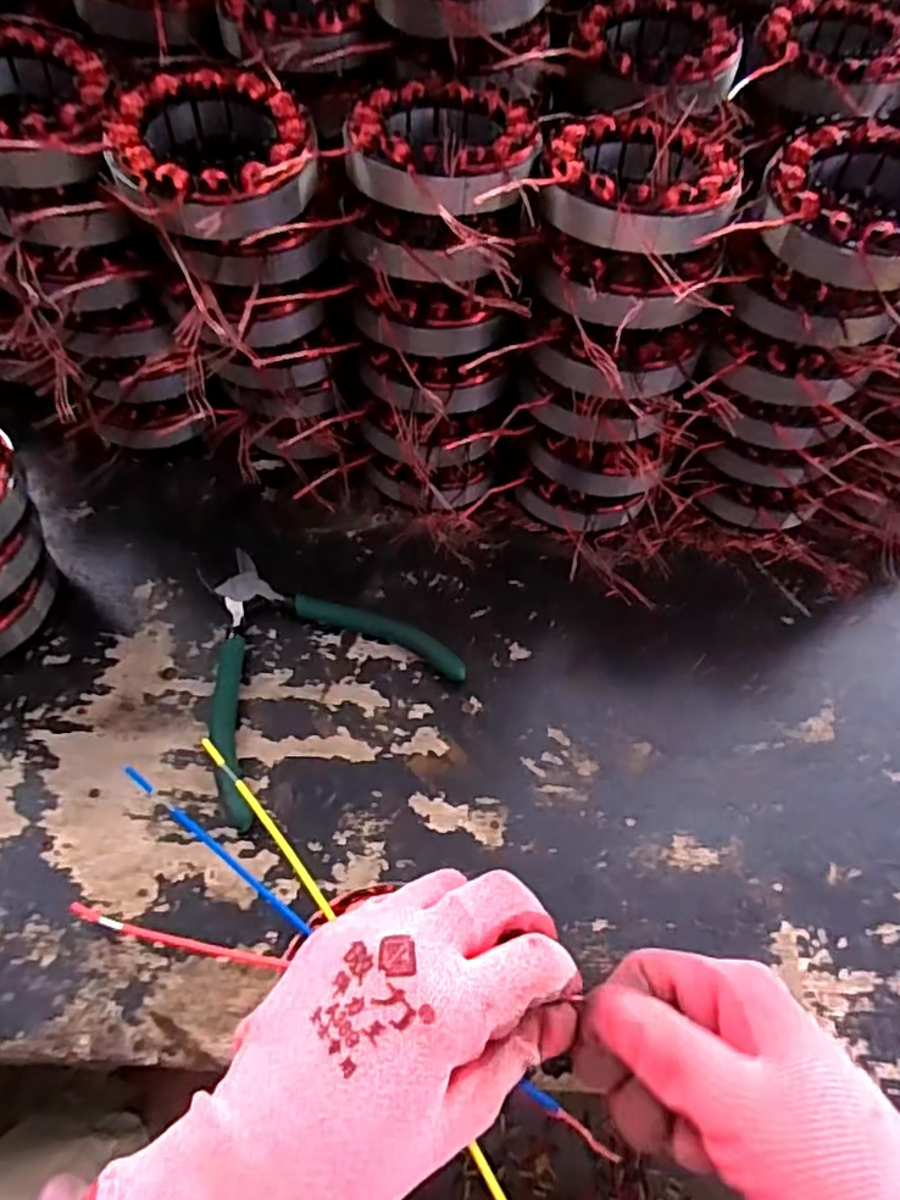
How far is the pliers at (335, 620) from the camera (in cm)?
37.2
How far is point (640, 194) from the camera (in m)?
0.30
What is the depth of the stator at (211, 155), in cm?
31.4
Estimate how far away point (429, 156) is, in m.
0.31
